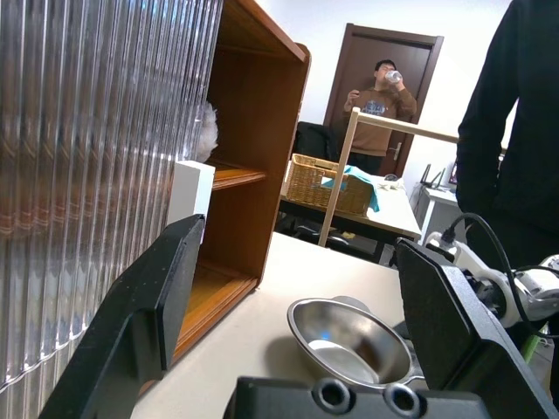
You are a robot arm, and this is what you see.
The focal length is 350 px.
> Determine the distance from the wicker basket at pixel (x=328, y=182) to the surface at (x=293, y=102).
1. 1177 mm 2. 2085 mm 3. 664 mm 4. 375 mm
3
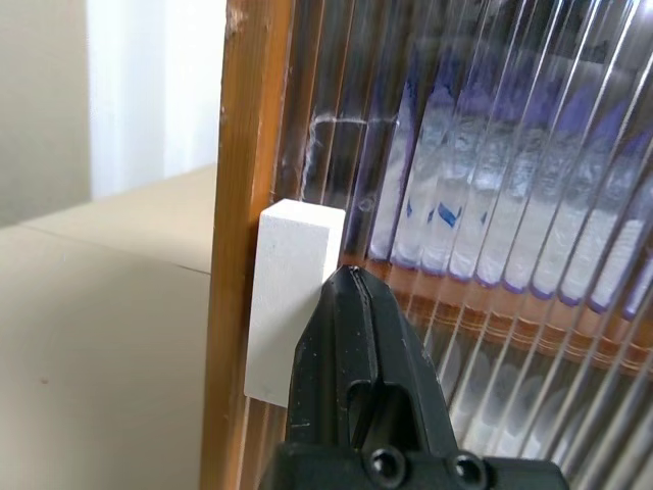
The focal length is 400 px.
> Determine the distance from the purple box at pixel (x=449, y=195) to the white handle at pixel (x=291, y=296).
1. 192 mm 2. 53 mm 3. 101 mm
2
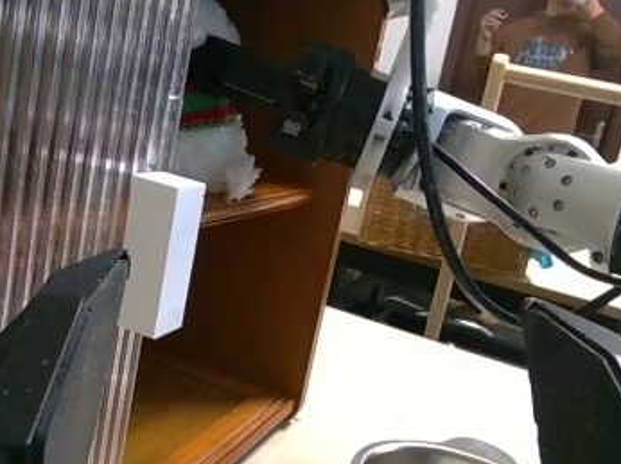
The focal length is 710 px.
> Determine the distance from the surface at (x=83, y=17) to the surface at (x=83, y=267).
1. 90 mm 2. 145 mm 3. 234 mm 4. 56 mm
2
